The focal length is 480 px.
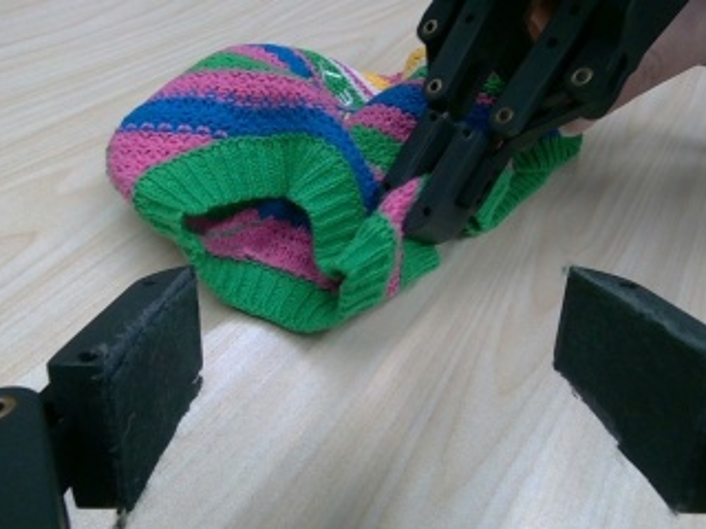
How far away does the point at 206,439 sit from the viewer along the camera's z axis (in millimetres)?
137

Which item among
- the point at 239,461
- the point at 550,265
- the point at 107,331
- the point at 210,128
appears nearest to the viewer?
the point at 107,331

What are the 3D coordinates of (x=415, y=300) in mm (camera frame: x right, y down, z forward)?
(23, 14, 181)

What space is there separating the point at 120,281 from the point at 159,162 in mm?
45

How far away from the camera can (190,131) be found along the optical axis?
0.16 m

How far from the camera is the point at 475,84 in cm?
16.7

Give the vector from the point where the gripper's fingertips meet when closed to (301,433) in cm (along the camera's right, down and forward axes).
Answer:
(-2.2, 4.3, 2.9)

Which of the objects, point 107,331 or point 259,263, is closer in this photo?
point 107,331

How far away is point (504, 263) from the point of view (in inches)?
7.89

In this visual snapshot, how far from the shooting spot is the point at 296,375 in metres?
0.15

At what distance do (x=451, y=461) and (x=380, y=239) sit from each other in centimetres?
7.0

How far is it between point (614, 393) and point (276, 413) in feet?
0.32

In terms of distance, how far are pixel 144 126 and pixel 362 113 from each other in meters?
0.08

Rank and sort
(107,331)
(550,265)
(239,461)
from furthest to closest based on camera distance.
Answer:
(550,265) → (239,461) → (107,331)

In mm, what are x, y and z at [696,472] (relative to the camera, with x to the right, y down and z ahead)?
(45, 28, 65)

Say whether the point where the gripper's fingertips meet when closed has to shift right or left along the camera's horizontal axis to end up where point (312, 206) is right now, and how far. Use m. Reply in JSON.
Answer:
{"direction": "left", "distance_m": 0.019}

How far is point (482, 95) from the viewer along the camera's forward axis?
18.7cm

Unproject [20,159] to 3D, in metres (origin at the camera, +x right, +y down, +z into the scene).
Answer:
(-0.141, -0.045, 0.198)

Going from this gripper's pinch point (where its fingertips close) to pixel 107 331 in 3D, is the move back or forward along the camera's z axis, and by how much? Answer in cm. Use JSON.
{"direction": "back", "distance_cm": 5.0}

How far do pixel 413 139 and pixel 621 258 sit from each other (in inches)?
4.53

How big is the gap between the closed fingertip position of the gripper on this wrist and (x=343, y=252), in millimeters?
35

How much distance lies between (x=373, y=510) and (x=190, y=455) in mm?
54

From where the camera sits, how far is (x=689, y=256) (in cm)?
22.0

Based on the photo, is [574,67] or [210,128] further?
[210,128]

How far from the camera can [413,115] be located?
0.598 feet

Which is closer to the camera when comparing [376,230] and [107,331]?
[107,331]

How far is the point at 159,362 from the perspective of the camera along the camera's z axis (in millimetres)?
72
